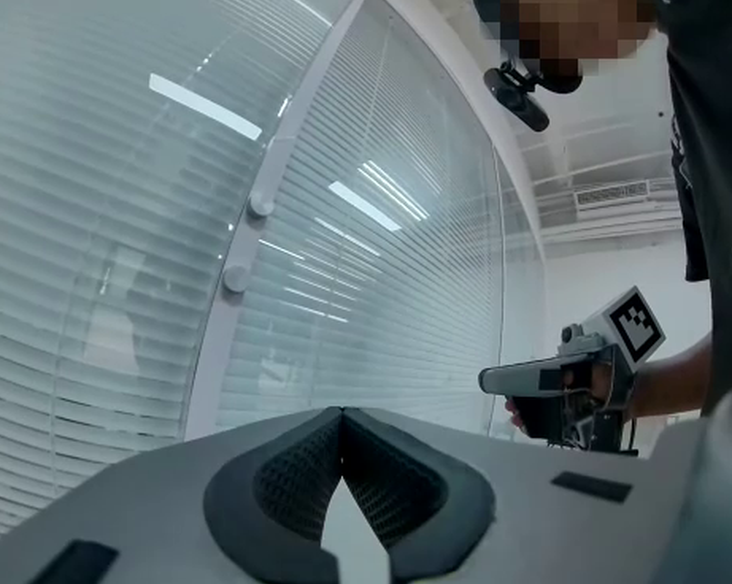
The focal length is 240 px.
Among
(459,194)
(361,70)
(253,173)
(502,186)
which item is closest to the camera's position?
(253,173)

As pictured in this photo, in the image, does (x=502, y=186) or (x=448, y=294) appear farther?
(x=502, y=186)

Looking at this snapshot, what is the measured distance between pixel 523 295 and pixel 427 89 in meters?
1.402

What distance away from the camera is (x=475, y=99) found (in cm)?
126.3

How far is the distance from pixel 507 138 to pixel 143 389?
9.168 feet

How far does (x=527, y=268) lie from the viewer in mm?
1781

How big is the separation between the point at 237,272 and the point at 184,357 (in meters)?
0.113

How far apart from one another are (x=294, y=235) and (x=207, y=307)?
158 mm

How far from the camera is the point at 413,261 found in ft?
1.800

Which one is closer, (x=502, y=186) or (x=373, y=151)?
(x=373, y=151)

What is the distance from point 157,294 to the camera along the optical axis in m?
0.198

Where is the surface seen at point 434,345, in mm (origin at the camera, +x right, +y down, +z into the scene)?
(176, 136, 605)

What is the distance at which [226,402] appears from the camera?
0.812 feet

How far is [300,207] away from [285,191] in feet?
0.110

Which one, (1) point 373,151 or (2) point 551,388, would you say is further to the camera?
(1) point 373,151

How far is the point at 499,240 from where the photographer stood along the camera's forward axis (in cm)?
113.5

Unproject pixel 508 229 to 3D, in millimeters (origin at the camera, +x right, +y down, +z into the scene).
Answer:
(859, -371, 1323)

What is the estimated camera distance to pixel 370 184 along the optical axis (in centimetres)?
45.7

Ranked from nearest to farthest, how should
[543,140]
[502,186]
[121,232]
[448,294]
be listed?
1. [121,232]
2. [448,294]
3. [502,186]
4. [543,140]

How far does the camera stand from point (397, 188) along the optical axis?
52.2 cm

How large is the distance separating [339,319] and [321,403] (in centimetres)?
13.8

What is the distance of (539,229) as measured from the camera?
279.4cm

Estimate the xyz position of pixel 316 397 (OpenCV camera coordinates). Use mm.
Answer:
(-74, 164, 346)
